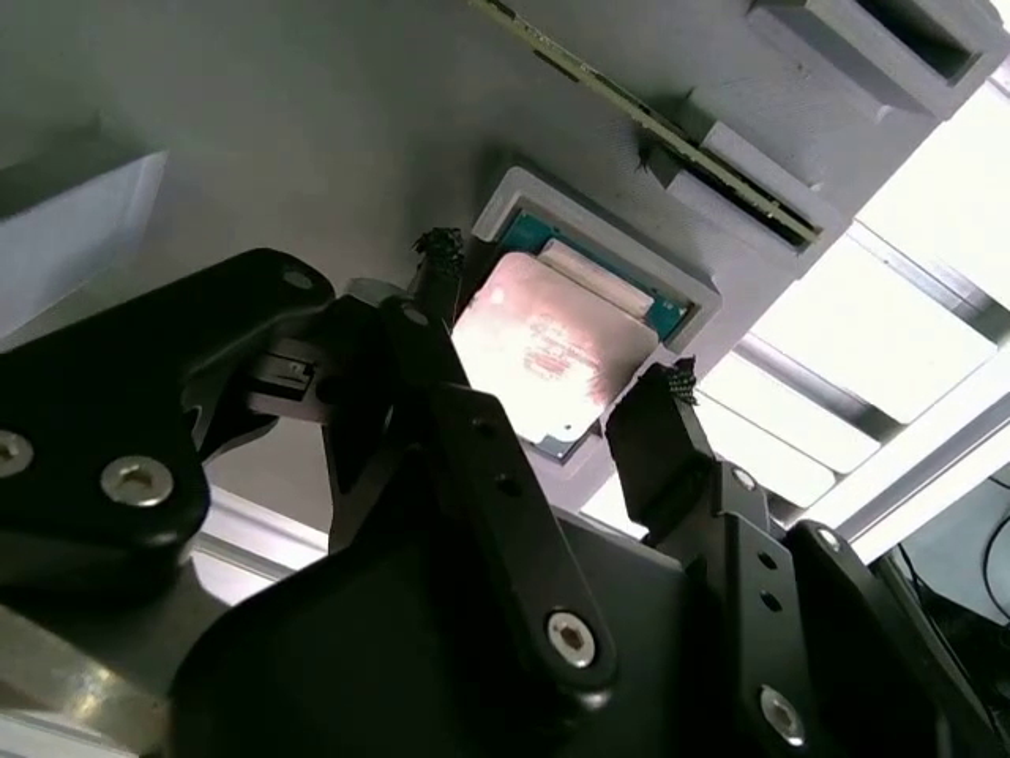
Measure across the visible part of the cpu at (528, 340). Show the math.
True size ≈ 4.2 cm
Opposite edges: (472, 299), (611, 400)
Apparent size = √((611 - 472)² + (400 - 299)²) = 172 px
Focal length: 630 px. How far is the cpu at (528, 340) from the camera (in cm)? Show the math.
Distance = focal length · true size / apparent size = 630 · 4.2 / 172 = 15.4 cm
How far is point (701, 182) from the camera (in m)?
0.118
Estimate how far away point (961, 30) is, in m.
0.103
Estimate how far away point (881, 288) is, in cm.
16.0
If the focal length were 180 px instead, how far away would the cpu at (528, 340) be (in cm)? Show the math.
Distance = focal length · true size / apparent size = 180 · 4.2 / 172 = 4.4 cm
